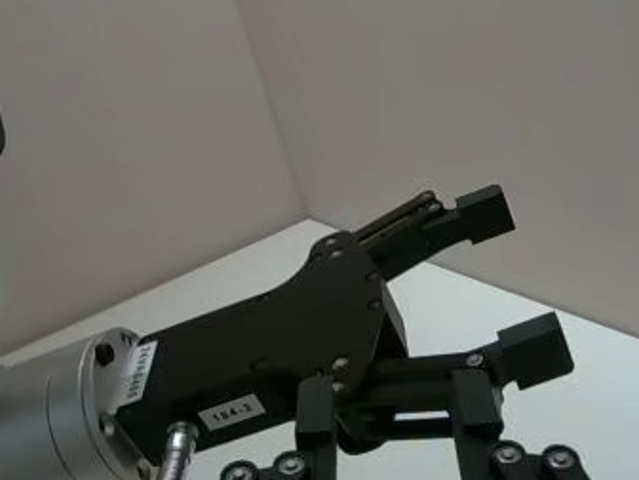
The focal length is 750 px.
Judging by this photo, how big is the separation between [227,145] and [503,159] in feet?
1.520

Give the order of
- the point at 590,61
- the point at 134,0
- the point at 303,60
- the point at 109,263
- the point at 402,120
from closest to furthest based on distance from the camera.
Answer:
the point at 590,61
the point at 402,120
the point at 303,60
the point at 134,0
the point at 109,263

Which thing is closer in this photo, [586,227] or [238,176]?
[586,227]

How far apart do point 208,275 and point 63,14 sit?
13.10 inches

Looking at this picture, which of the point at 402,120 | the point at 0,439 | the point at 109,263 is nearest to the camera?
the point at 0,439

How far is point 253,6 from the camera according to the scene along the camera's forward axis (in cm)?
82.8

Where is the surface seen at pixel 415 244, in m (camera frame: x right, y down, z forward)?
(0.038, 0.001, 0.292)

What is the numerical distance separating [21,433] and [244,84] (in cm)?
69.4

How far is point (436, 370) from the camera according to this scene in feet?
0.732

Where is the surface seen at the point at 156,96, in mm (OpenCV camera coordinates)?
(-188, -169, 879)

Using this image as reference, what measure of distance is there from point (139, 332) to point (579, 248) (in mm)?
503

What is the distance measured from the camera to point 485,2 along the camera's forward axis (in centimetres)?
47.9

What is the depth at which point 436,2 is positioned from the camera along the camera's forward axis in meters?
0.529

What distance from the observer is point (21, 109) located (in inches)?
32.60

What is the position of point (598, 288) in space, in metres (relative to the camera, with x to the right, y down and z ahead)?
(0.190, 0.033, 0.501)

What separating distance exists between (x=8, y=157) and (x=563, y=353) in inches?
29.60

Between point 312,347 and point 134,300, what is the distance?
0.714 m

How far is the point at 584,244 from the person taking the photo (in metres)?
0.496

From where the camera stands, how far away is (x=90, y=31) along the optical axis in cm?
83.1

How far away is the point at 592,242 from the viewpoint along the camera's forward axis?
1.603 feet

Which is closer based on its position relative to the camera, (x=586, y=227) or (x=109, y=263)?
(x=586, y=227)

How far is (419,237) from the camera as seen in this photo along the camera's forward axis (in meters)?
0.291

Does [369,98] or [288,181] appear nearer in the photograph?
[369,98]
